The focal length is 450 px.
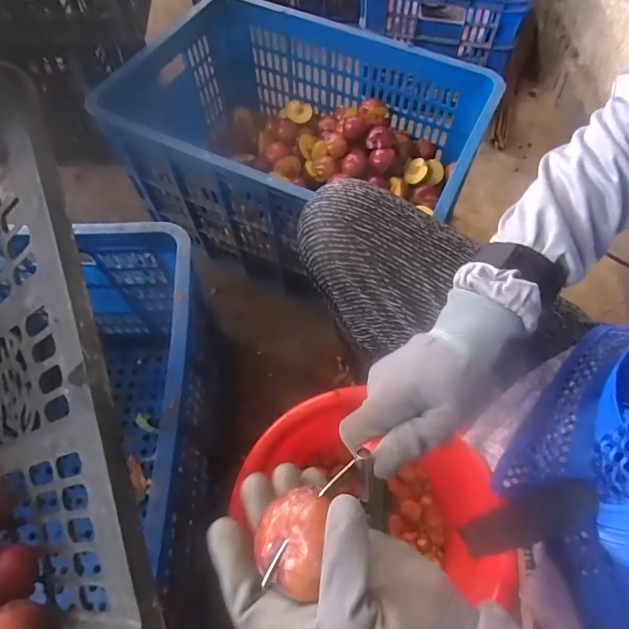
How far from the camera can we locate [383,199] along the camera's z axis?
0.383 m

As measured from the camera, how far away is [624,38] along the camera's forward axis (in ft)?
2.582

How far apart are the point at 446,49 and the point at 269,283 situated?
0.637 m

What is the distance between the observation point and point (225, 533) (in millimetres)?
271

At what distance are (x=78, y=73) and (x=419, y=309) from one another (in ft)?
2.724

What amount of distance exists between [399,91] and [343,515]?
2.478ft

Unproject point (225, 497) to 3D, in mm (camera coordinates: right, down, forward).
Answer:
(-133, 276, 695)

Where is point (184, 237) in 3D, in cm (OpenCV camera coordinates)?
(-15.3, -9.2, 53.5)

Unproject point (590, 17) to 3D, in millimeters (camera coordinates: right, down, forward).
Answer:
(579, -622, 883)

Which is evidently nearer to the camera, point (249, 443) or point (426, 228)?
point (426, 228)

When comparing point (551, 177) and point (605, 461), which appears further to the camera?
point (551, 177)

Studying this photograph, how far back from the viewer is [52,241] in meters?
0.369

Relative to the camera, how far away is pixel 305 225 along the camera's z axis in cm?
40.0

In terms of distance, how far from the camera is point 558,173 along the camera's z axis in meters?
0.302

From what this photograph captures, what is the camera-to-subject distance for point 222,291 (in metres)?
0.842

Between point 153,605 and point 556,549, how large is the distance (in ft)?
0.955

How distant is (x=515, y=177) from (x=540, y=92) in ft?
0.938

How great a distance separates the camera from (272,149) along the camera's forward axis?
32.98 inches

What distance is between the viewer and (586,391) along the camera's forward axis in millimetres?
350

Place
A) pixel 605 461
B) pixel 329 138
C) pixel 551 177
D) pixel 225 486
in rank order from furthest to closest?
1. pixel 329 138
2. pixel 225 486
3. pixel 551 177
4. pixel 605 461

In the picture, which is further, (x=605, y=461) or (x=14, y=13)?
(x=14, y=13)

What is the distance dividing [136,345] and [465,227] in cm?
68.7

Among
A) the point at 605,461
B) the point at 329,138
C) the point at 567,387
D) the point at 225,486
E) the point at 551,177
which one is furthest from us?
the point at 329,138
